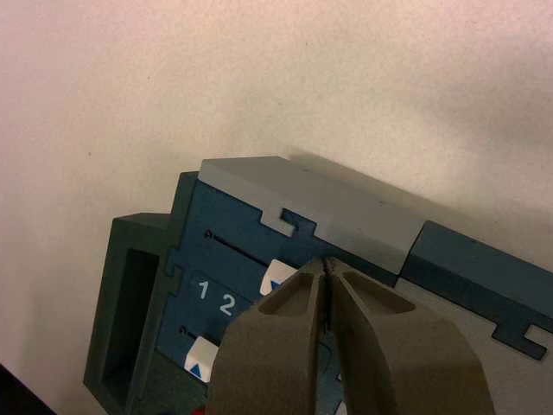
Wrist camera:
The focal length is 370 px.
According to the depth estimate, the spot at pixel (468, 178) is 20 centimetres from the camera.
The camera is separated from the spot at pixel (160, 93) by 29 centimetres.
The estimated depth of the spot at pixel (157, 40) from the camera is 28 centimetres.
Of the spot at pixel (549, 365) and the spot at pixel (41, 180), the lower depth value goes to the spot at pixel (549, 365).
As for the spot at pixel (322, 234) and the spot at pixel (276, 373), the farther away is the spot at pixel (322, 234).
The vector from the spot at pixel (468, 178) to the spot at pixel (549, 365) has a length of 11 centimetres.
